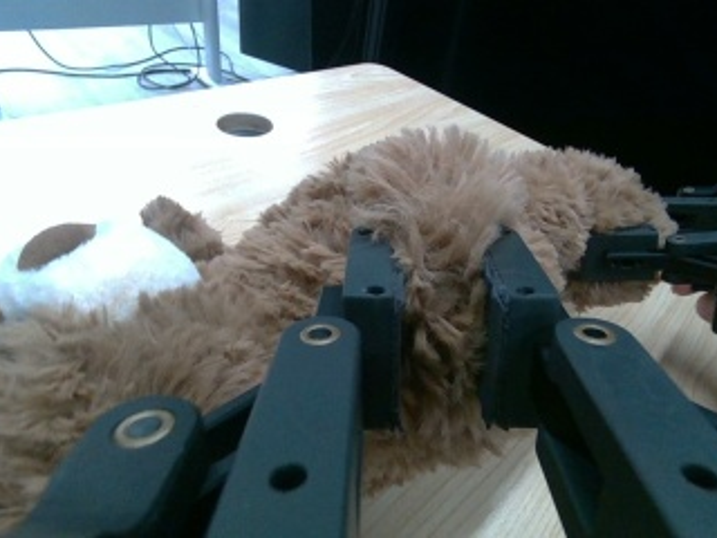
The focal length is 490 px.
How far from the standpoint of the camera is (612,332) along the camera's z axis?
0.236 feet

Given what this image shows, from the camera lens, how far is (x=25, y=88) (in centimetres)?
185.4

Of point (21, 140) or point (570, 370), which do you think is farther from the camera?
point (21, 140)

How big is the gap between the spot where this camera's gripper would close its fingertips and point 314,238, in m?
0.025

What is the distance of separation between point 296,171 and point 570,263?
257mm

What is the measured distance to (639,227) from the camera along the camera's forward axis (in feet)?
0.684

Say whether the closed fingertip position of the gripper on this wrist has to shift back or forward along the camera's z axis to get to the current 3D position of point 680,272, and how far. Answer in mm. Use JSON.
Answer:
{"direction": "forward", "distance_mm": 85}

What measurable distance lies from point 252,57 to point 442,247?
219.7cm

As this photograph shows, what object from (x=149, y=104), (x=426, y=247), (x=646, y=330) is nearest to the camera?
(x=426, y=247)

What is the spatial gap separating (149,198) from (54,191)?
60 mm

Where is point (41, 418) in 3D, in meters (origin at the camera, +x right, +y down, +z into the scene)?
(-0.057, 0.027, 0.092)

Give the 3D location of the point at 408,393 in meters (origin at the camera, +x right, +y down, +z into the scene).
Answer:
(0.010, 0.025, 0.097)

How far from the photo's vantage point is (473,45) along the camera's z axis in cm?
135.6

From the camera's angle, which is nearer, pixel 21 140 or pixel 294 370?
pixel 294 370

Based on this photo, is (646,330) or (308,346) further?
(646,330)

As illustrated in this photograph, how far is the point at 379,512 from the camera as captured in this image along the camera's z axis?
20.0 cm

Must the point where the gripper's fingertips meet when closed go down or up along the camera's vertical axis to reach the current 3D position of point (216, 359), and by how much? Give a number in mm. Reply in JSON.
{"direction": "down", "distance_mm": 23}

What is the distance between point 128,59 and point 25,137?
1936 millimetres

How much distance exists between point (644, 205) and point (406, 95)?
399mm

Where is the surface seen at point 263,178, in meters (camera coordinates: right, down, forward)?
(-0.074, -0.071, 0.390)

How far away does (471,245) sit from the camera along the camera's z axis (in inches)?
3.91

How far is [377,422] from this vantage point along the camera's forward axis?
86 millimetres

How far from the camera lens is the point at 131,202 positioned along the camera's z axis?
34.5cm

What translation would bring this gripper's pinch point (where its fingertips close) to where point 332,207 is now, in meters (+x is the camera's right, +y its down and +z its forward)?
(-0.020, -0.010, 0.009)

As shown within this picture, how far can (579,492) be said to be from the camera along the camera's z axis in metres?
0.063

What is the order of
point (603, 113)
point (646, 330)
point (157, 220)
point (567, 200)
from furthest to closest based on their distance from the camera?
1. point (603, 113)
2. point (646, 330)
3. point (157, 220)
4. point (567, 200)

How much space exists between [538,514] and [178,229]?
0.685 feet
